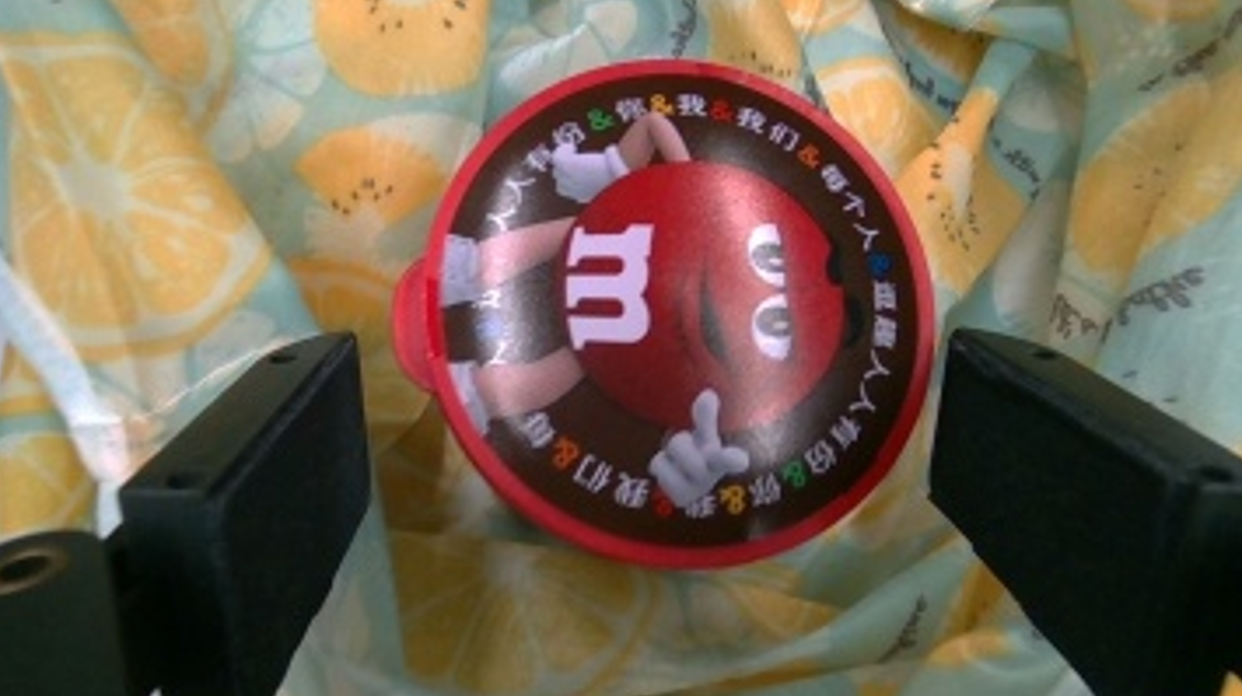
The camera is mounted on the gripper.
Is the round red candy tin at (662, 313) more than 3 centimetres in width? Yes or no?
yes
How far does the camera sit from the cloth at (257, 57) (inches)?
6.1 inches
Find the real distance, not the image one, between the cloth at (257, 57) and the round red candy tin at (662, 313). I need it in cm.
11.5 centimetres
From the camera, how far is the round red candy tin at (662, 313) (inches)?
3.4 inches
